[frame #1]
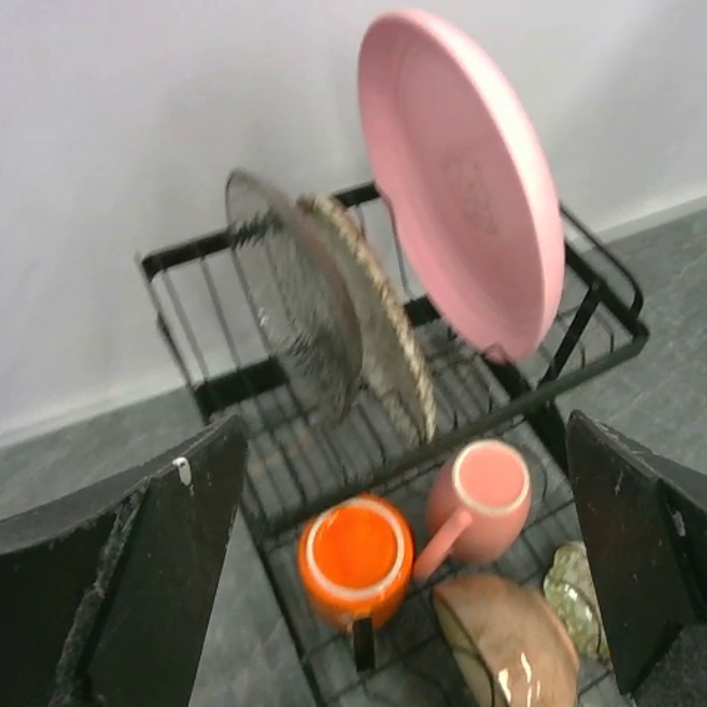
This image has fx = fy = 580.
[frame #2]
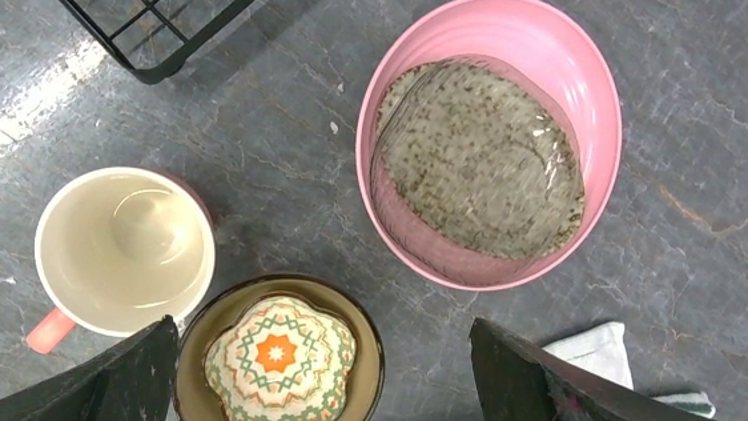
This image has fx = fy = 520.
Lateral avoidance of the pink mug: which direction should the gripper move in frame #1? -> left
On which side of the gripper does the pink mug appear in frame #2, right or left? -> left
